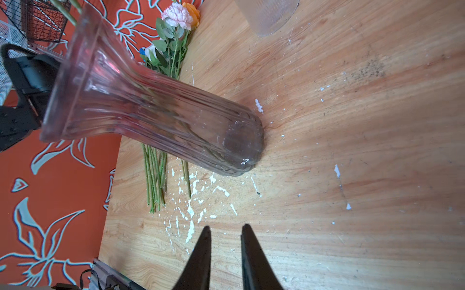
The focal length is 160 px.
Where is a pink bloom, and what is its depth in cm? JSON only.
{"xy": [176, 15], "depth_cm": 41.9}
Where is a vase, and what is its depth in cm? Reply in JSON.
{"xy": [110, 96], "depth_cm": 11.0}
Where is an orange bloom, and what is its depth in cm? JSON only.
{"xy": [194, 12], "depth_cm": 46.5}
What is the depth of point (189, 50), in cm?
49.1
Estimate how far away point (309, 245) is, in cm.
17.4
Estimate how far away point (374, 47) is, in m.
0.176
